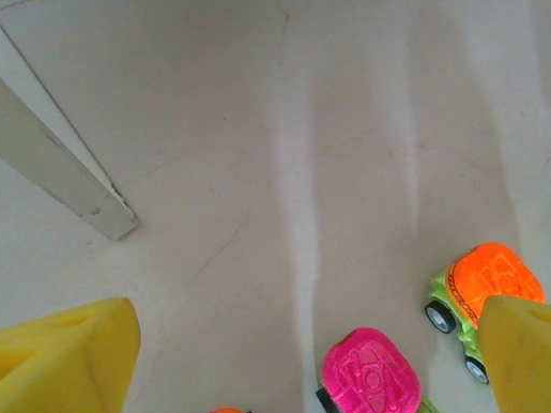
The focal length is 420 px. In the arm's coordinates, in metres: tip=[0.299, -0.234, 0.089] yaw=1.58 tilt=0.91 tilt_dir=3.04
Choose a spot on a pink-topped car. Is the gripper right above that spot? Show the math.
Pink-topped car: at (370, 381)
Where the gripper would land: (283, 338)
Error right in the picture ≈ 0.024 m
Error up in the picture ≈ -0.014 m
Picture right, in the arm's axes = (cos(yaw), sin(yaw)) = (cos(1.58), sin(1.58)) = (-0.009, 1.000)
Picture up, in the arm's axes = (-sin(yaw), cos(yaw)) = (-1.000, -0.009)
Move = error right · picture right + error up · picture up = 0.024 · (-0.009, 1.000) + (-0.014) · (-1.000, -0.009) = (0.014, 0.024) m
New position = tip + move = (0.299, -0.234) + (0.014, 0.024) = (0.313, -0.210) m
Length of the move = √(0.014² + 0.024²) = 0.028 m
Lined up (within 0.02 m)? 0.028 ≥ 0.02, so no
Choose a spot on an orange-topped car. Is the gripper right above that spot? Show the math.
Orange-topped car: at (489, 270)
Where the gripper would land: (283, 338)
Error right in the picture ≈ 0.067 m
Error up in the picture ≈ 0.018 m
Picture right, in the arm's axes = (cos(yaw), sin(yaw)) = (cos(1.58), sin(1.58)) = (-0.009, 1.000)
Picture up, in the arm's axes = (-sin(yaw), cos(yaw)) = (-1.000, -0.009)
Move = error right · picture right + error up · picture up = 0.067 · (-0.009, 1.000) + 0.018 · (-1.000, -0.009) = (-0.019, 0.067) m
New position = tip + move = (0.299, -0.234) + (-0.019, 0.067) = (0.280, -0.167) m
Length of the move = √((-0.019)² + 0.067²) = 0.070 m
Lined up (within 0.02 m)? 0.070 ≥ 0.02, so no
